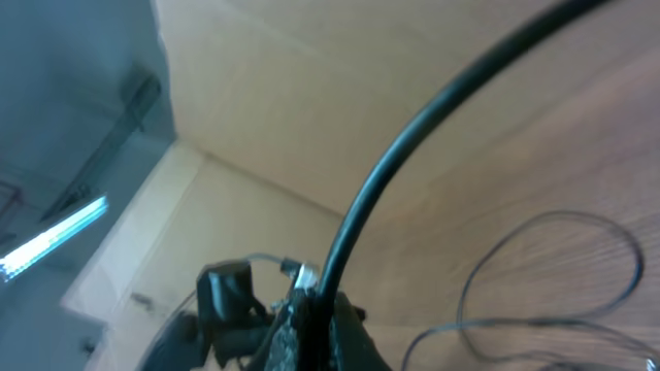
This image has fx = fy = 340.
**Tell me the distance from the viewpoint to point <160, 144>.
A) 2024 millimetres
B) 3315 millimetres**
B)

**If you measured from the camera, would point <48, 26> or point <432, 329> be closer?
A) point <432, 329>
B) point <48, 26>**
A)

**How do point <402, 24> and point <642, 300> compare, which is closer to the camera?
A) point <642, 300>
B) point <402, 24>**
A)

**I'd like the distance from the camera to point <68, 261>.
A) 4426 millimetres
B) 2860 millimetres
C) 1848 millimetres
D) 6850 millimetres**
B)

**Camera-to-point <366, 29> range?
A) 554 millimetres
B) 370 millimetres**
A)

